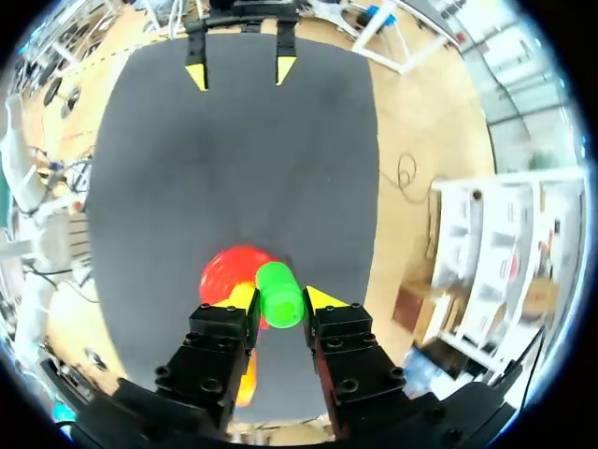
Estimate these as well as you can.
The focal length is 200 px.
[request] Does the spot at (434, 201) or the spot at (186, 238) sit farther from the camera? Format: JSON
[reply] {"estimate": "spot at (434, 201)"}
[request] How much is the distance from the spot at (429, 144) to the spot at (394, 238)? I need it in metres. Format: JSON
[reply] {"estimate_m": 0.89}
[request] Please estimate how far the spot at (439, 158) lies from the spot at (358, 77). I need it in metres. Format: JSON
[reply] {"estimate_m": 1.51}
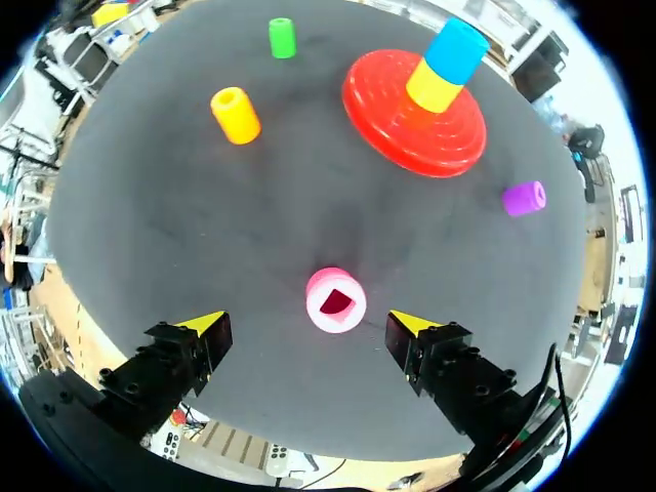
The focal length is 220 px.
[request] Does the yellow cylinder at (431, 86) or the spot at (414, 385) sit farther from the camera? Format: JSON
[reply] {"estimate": "yellow cylinder at (431, 86)"}
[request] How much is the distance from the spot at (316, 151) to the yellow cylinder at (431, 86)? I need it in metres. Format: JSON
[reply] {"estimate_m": 0.13}
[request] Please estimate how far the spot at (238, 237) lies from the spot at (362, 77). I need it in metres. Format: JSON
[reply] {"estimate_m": 0.19}
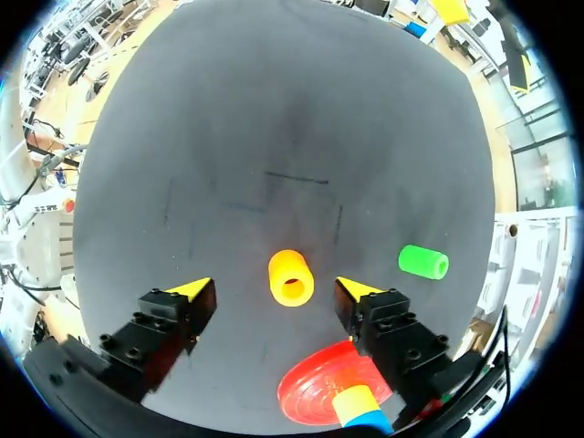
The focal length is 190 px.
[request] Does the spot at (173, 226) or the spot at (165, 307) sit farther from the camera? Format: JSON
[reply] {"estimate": "spot at (173, 226)"}
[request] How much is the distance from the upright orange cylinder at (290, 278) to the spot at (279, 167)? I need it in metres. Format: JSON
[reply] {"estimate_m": 0.10}
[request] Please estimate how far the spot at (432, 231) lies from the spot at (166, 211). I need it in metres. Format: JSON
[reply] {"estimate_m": 0.28}
